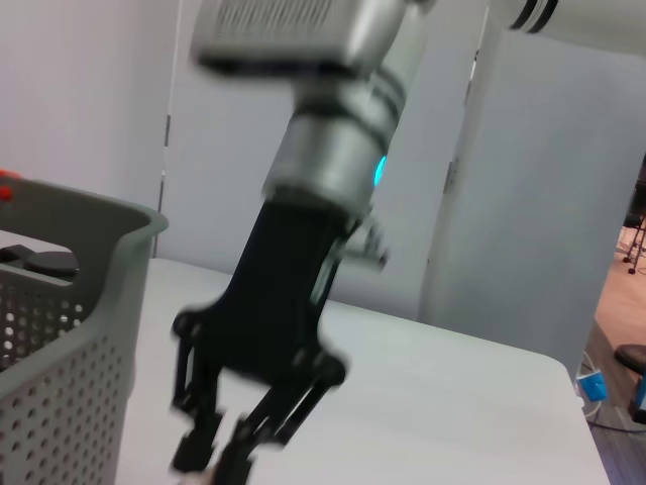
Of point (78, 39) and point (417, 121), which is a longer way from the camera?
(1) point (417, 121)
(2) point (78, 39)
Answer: (1) point (417, 121)
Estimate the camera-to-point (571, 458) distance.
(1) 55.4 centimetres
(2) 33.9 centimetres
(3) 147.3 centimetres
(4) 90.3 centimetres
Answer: (1) 55.4 centimetres
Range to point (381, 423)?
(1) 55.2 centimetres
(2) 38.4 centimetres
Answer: (1) 55.2 centimetres
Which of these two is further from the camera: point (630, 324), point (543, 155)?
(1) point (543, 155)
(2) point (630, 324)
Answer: (2) point (630, 324)
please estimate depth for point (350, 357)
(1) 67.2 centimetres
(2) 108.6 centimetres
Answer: (1) 67.2 centimetres
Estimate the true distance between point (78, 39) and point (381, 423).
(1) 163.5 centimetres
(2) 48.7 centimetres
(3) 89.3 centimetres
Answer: (2) 48.7 centimetres
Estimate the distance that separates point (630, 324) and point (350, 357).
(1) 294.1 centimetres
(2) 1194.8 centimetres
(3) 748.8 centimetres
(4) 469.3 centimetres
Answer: (1) 294.1 centimetres
